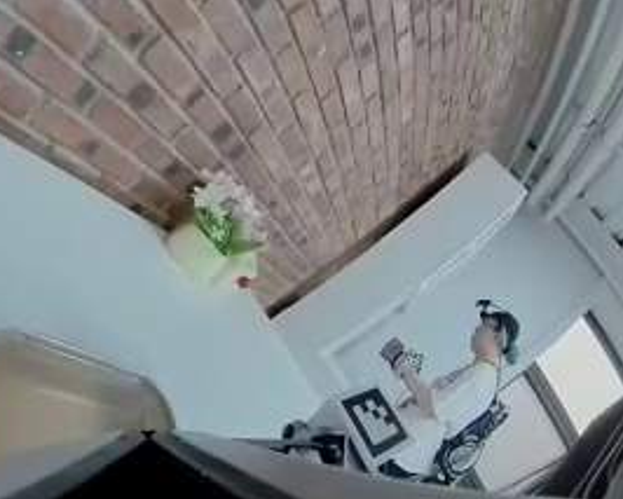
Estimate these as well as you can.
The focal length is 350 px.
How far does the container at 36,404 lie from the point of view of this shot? Approximately 17.2 centimetres.
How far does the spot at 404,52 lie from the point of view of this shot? Approximately 83.6 centimetres.
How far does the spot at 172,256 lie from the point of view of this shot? Approximately 63.8 centimetres.
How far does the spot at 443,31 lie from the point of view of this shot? Approximately 88.3 centimetres.
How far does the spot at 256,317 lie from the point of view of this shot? Approximately 94.2 centimetres.
